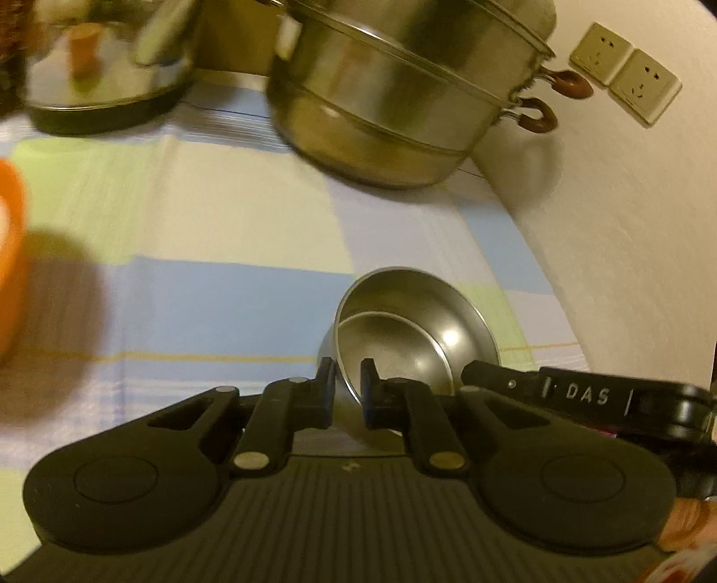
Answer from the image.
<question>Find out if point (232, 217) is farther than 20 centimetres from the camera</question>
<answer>Yes.</answer>
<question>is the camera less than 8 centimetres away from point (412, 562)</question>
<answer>Yes.</answer>
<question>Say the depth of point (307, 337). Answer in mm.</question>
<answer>Around 217 millimetres.</answer>
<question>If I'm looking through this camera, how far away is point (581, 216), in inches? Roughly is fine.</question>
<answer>Around 14 inches.</answer>
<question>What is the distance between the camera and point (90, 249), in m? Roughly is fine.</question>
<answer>Around 0.19 metres.</answer>
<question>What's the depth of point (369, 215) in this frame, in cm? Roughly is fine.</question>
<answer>Around 32 centimetres.</answer>
